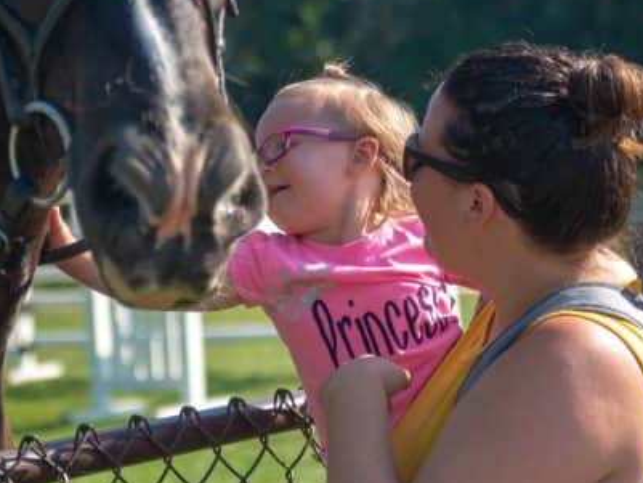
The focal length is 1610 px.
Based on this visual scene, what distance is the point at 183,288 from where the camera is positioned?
195 cm

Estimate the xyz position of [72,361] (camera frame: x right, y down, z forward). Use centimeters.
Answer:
(-254, 123, 1651)

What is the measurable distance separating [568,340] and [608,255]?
0.29 m

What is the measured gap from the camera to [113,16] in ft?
6.65

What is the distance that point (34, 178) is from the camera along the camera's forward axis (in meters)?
2.31

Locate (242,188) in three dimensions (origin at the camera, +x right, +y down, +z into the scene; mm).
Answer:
(-96, -65, 1971)

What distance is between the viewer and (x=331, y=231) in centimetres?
309

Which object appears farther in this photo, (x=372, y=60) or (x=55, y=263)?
(x=372, y=60)

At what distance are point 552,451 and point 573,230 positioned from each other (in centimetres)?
35

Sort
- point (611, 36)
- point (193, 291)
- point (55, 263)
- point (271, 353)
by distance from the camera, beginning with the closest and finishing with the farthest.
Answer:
point (193, 291)
point (55, 263)
point (271, 353)
point (611, 36)

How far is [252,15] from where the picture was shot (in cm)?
5561

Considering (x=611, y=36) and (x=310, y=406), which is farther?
(x=611, y=36)

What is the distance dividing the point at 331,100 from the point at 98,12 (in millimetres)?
1056

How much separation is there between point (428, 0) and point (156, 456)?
5064 centimetres

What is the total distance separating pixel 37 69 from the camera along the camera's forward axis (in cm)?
213

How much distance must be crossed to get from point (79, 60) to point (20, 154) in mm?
302

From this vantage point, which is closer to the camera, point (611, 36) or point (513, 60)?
point (513, 60)

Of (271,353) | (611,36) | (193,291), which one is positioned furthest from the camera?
(611,36)

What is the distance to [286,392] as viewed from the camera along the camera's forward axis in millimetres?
2762

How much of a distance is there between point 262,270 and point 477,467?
3.47ft

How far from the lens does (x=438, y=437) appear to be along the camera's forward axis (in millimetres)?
2115

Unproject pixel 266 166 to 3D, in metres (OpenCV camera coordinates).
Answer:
(-0.10, -0.14, 3.06)

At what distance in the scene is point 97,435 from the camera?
7.88 feet
